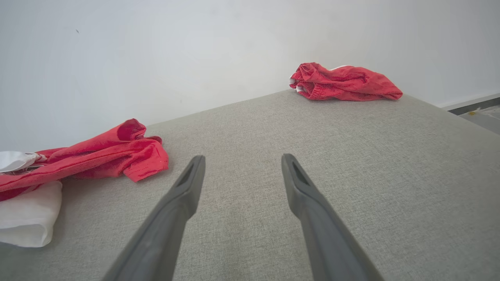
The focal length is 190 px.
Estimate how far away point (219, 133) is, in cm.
32.5
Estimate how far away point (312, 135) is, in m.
0.272
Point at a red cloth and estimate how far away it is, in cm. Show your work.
Position in the image: (348, 83)
Edge pixels: (290, 80), (392, 82)
Size in the image = √((392 - 290)² + (82 - 80)²) = 102 px
Actual size ≈ 18.8 cm
Depth = focal length · actual size / size in the image = 190 · 18.8 / 102 = 35.0 cm
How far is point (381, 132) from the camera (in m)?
0.254
